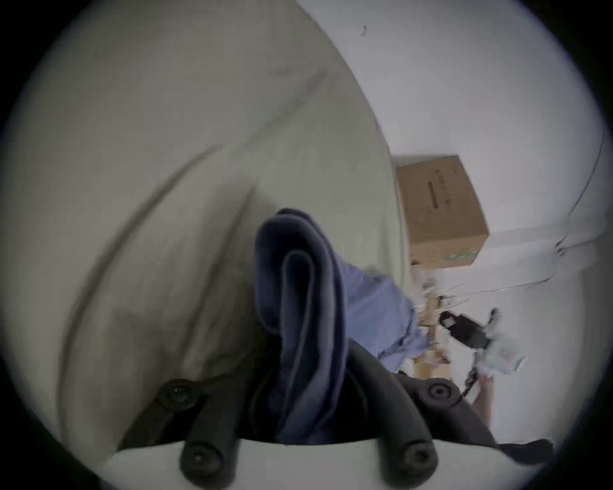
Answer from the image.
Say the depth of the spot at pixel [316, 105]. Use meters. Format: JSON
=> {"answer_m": 0.182}
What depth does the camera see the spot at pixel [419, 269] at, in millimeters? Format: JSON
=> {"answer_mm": 1049}
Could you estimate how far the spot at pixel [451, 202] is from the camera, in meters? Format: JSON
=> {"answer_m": 0.811}
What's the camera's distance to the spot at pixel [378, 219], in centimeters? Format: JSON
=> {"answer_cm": 33.9}
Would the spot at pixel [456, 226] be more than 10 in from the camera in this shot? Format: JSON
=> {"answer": true}
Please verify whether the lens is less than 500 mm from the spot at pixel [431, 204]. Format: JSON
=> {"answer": false}
